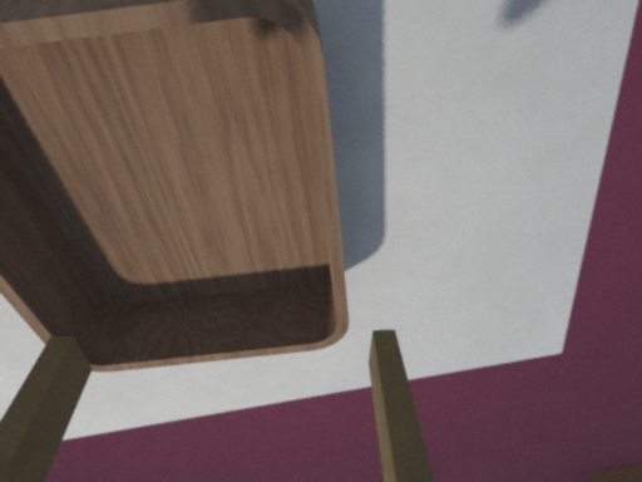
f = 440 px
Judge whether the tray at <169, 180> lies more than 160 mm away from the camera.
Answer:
Yes.
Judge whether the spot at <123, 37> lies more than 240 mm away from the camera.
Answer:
No.
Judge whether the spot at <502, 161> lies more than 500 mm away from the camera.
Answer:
No.
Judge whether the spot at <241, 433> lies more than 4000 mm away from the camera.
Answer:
No.
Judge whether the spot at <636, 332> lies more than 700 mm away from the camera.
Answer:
Yes.
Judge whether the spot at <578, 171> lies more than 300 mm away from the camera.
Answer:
No.
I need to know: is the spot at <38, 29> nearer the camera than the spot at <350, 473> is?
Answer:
Yes.
